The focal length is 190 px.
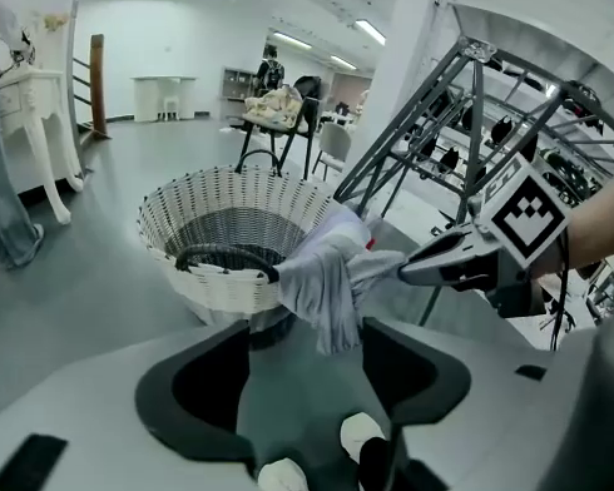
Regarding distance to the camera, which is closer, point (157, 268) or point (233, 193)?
point (233, 193)

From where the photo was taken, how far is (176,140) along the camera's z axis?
1.625 metres

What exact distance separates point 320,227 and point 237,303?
0.290 metres

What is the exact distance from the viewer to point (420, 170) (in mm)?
475

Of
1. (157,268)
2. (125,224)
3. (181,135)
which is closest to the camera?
(157,268)

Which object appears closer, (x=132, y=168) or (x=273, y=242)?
(x=273, y=242)

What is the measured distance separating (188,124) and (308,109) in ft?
8.010

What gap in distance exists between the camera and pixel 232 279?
23.5cm

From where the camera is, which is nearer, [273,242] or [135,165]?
[273,242]

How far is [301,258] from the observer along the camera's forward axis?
284mm

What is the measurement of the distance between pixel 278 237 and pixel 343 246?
1.118 ft

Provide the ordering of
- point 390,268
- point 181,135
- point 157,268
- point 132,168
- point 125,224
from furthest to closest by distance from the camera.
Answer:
1. point 181,135
2. point 132,168
3. point 125,224
4. point 157,268
5. point 390,268

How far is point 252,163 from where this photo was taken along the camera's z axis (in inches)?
61.22

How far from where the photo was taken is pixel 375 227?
47.00 inches

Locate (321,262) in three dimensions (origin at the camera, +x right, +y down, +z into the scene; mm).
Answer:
(22, 26, 283)

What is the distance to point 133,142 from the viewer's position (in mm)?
1411

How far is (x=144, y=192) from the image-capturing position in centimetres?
89.4

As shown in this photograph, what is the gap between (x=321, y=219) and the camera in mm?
490

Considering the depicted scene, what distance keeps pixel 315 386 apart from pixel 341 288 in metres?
0.406

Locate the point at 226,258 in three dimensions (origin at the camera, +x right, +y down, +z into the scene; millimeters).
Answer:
(-283, 50, 632)

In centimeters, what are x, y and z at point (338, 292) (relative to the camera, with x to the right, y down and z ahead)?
(5.1, 7.5, 29.8)

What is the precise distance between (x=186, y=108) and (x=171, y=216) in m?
3.438

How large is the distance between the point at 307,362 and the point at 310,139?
1206mm
